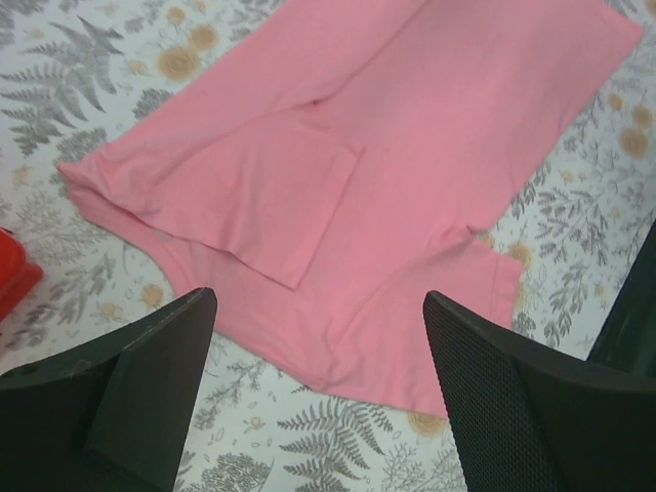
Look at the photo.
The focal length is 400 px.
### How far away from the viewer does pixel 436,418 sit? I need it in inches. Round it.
15 in

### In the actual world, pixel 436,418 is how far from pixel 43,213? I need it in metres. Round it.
0.41 m

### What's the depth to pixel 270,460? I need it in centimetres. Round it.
35 cm

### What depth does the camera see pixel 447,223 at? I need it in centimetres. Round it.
42 cm

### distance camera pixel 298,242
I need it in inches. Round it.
15 in

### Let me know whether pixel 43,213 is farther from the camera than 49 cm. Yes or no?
no

